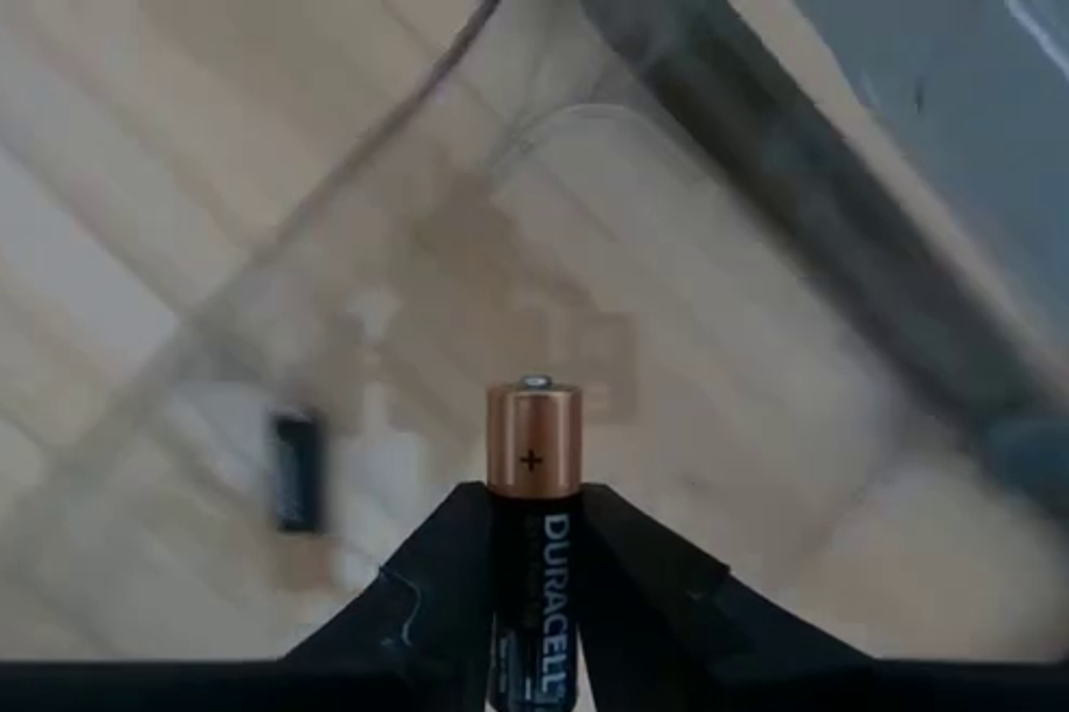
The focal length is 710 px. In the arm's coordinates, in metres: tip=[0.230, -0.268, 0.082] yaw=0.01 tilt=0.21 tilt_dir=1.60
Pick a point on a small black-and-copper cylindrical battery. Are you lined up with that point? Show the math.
Small black-and-copper cylindrical battery: pixel (533, 403)
Where the gripper would land: (523, 513)
Offset right in the image: about 0.000 m
Offset up in the image: about 0.019 m
Image right, in the arm's axes = (cos(yaw), sin(yaw)) = (cos(0.01), sin(0.01)) = (1.000, 0.010)
Image up, in the arm's axes = (-sin(yaw), cos(yaw)) = (-0.010, 1.000)
Move = offset right * image right + offset up * image up = 0.000 * (1.000, 0.010) + 0.019 * (-0.010, 1.000) = (0.000, 0.019) m
New position = tip + move = (0.230, -0.268) + (0.000, 0.019) = (0.230, -0.249) m
Length of the move = sqrt(0.000^2 + 0.019^2) = 0.019 m
Lined up (within 0.02 m)? 0.019 < 0.02, so yes
